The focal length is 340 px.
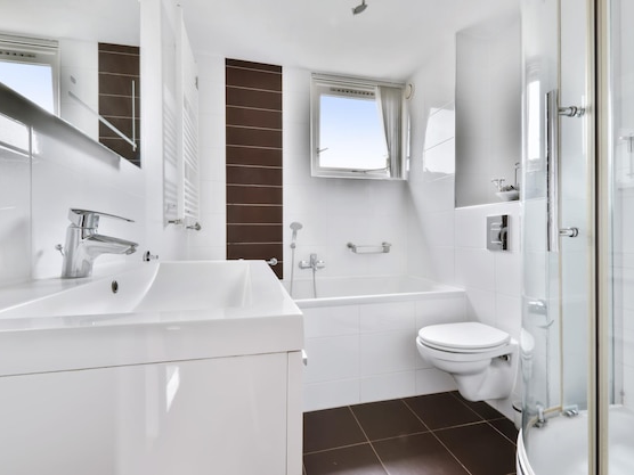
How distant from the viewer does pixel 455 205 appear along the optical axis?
2.44 m

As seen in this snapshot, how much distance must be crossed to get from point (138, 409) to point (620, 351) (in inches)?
61.4

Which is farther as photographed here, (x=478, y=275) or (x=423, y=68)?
(x=423, y=68)

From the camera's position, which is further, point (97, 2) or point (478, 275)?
point (478, 275)

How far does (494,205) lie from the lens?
2.01m

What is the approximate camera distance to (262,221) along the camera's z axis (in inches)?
116

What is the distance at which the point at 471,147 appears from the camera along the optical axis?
2503 mm

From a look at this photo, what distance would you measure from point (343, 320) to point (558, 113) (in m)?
1.45

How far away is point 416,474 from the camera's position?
1399 mm

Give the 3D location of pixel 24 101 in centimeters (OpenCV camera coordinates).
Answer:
(-66, -31, 79)

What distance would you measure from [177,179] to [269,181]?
3.44ft

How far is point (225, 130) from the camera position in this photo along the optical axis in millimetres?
2860

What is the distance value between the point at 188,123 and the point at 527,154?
198cm

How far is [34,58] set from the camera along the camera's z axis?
33.2 inches

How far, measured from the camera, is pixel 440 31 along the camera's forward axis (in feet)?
7.91

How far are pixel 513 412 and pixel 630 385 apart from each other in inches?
29.6

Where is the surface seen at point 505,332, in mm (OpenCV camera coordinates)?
(1094, 548, 1913)

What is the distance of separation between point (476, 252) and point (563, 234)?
3.82 ft

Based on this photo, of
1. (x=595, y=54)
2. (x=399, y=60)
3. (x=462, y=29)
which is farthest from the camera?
(x=399, y=60)

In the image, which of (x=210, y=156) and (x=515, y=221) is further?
(x=210, y=156)

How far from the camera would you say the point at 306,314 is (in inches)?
78.0

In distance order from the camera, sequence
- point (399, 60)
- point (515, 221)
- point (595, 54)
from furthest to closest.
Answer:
point (399, 60), point (515, 221), point (595, 54)

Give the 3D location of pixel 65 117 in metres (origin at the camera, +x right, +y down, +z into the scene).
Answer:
(-0.68, -0.33, 0.94)
